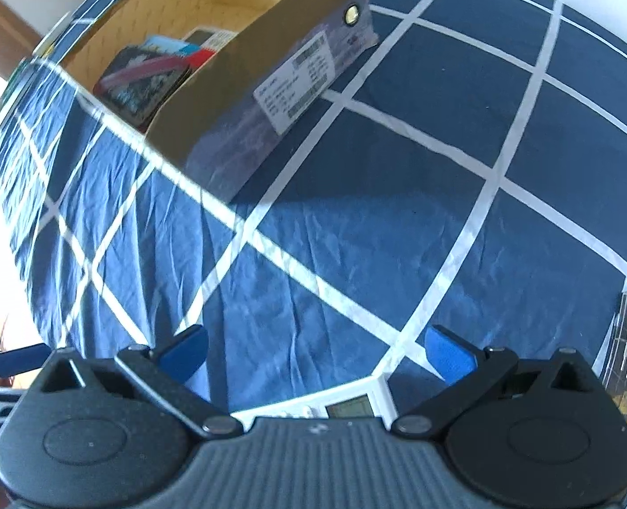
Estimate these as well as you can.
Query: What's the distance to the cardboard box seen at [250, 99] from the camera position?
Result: Roughly 0.228 metres.
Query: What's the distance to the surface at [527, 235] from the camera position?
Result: Roughly 0.215 metres.
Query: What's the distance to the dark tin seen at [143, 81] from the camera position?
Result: Roughly 0.252 metres.
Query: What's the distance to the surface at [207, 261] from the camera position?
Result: Roughly 0.277 metres.
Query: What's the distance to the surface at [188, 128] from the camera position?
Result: Roughly 0.203 metres.
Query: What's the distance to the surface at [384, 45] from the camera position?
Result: Roughly 0.289 metres.
